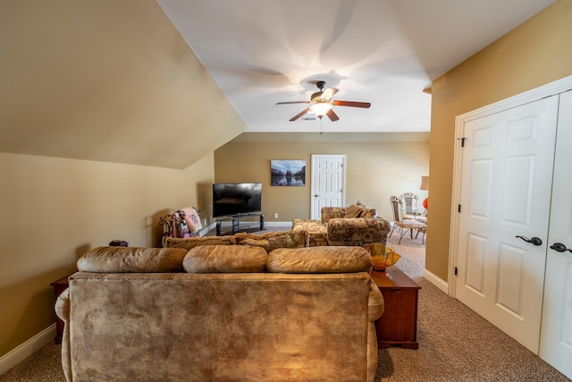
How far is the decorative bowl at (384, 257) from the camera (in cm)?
207.4
